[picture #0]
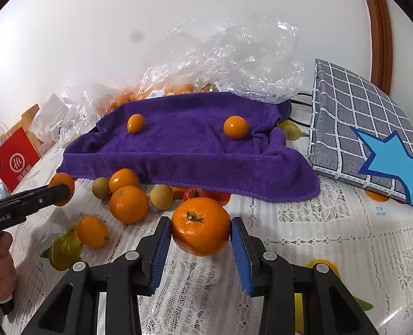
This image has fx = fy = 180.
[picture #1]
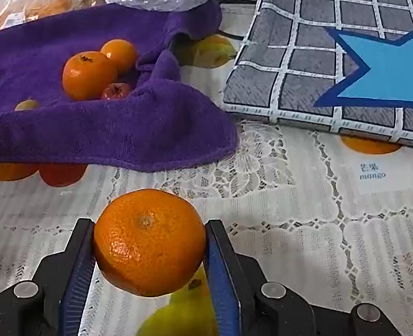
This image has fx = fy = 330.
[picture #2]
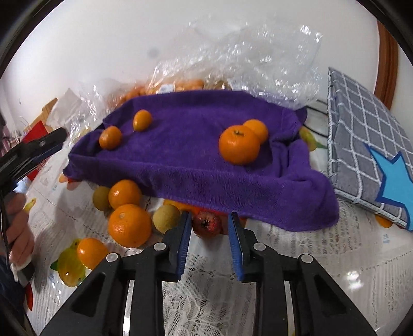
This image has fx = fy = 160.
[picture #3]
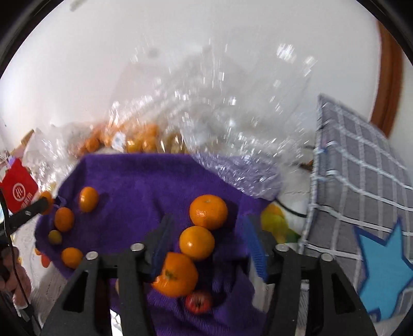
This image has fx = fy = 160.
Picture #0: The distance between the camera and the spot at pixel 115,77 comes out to 51.8 cm.
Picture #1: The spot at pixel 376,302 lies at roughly 12.2 cm from the camera.
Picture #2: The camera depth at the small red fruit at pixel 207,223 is 11.7 cm.
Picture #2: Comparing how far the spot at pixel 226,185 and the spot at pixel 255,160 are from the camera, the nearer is the spot at pixel 226,185.
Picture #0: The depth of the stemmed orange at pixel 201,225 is 10.0 cm.
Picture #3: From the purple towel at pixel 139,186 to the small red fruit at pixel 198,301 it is 18.2 cm.
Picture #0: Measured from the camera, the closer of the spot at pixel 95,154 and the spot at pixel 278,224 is the spot at pixel 278,224.
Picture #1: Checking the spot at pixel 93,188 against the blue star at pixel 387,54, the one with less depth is the spot at pixel 93,188.
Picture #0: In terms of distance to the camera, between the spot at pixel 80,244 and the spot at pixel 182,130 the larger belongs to the spot at pixel 182,130.
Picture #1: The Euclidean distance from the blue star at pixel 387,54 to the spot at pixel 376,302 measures 18.3 cm.
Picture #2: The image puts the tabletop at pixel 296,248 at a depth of 10.8 cm.
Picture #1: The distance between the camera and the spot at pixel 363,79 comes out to 19.7 cm.
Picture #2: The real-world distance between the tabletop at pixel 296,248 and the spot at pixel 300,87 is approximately 24.7 cm.
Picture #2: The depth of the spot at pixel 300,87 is 20.8 cm.
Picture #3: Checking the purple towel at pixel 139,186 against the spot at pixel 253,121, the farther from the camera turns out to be the purple towel at pixel 139,186.
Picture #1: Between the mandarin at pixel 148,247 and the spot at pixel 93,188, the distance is 10.1 cm.
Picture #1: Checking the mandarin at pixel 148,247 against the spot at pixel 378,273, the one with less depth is the mandarin at pixel 148,247.
